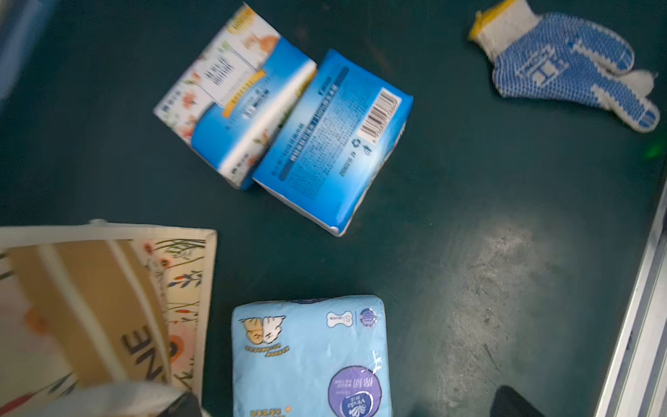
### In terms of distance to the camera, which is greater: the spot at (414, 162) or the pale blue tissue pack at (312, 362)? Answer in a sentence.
Of the spot at (414, 162) and the pale blue tissue pack at (312, 362), the one farther from the camera is the spot at (414, 162).

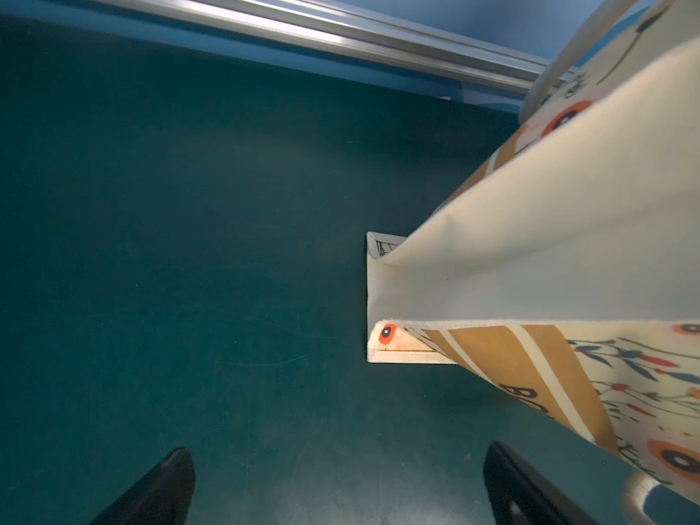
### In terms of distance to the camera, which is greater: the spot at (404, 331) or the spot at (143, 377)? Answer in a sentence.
Of the spot at (404, 331) and the spot at (143, 377), the one farther from the camera is the spot at (404, 331).

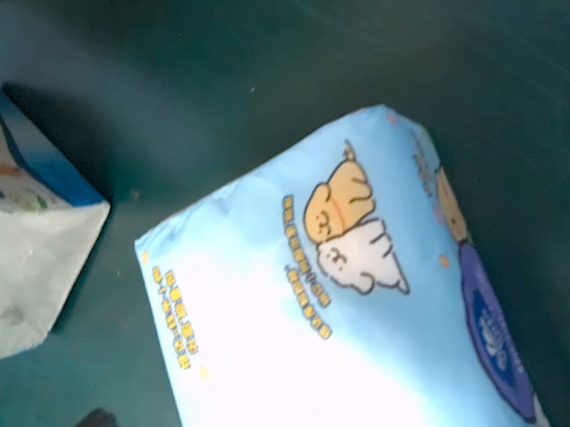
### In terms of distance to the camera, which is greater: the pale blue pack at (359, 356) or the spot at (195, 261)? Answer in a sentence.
Of the pale blue pack at (359, 356) and the spot at (195, 261), the one farther from the camera is the spot at (195, 261).

